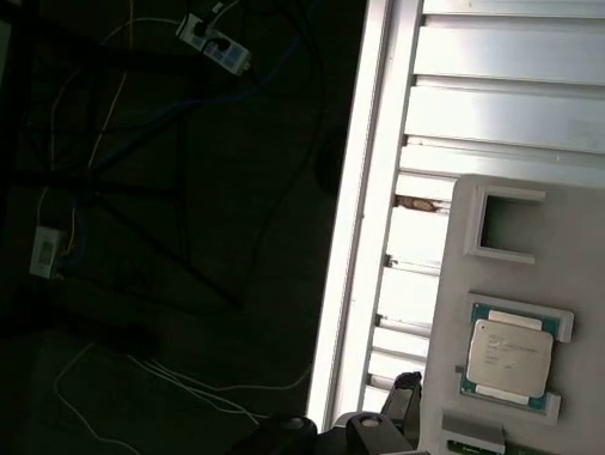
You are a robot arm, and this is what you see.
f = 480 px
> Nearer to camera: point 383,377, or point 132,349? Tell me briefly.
Point 383,377, it seems.
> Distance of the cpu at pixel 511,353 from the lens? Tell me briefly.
Approximately 0.264 m.
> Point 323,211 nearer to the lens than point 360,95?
no
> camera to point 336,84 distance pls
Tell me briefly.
Estimated at 1.077 m.
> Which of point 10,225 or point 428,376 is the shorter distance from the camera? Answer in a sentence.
Point 428,376 is in front.
